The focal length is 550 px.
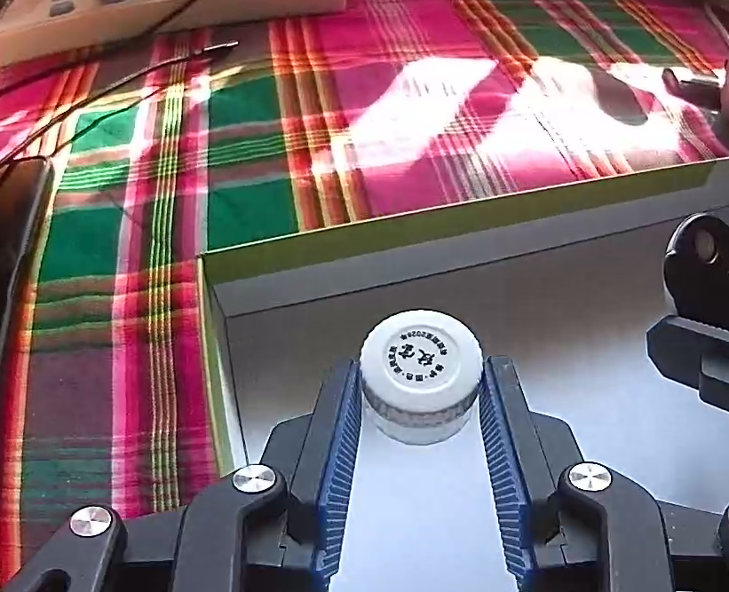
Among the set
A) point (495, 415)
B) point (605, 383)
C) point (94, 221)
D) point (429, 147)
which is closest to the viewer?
point (495, 415)

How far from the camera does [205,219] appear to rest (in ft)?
0.703

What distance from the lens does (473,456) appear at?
0.527 ft

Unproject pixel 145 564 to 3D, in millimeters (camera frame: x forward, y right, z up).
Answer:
(68, -32, -39)

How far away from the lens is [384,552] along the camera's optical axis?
145mm

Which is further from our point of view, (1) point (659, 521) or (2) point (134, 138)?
(2) point (134, 138)

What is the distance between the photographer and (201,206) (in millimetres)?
219

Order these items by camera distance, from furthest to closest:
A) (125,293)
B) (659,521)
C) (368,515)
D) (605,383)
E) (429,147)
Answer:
(429,147) → (125,293) → (605,383) → (368,515) → (659,521)

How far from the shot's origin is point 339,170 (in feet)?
0.754

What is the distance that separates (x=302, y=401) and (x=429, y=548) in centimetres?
6.0

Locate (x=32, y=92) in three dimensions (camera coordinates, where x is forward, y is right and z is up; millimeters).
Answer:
(277, -210, 118)

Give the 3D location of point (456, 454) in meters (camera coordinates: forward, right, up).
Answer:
(0.161, 0.027, -0.049)

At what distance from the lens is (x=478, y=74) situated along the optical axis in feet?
0.908

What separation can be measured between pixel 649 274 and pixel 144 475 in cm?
19.7

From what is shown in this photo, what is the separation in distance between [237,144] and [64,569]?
8.32 inches

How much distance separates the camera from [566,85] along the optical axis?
27.2 centimetres

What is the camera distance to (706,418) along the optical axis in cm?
16.3

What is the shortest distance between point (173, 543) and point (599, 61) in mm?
334

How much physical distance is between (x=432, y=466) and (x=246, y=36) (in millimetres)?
265

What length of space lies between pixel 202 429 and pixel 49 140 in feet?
0.604

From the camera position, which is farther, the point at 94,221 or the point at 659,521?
the point at 94,221

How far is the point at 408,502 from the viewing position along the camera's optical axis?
15.3 cm

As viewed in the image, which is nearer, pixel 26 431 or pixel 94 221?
pixel 26 431
